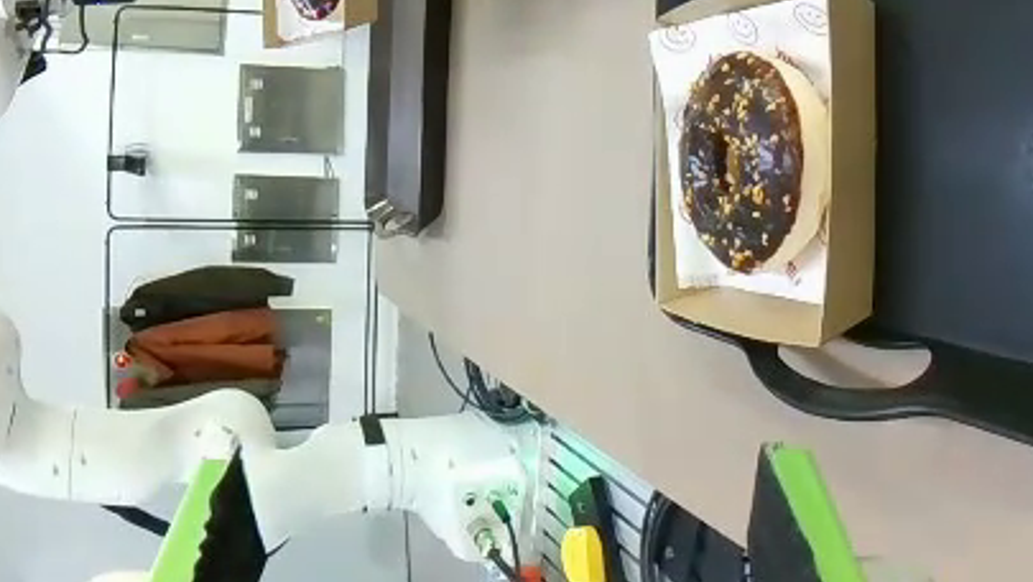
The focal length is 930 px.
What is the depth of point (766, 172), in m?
0.36
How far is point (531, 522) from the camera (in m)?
1.04
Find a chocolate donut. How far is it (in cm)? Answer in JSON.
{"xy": [753, 149], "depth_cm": 36.7}
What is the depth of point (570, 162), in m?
0.64
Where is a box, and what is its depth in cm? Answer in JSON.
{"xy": [753, 315], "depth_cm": 37.8}
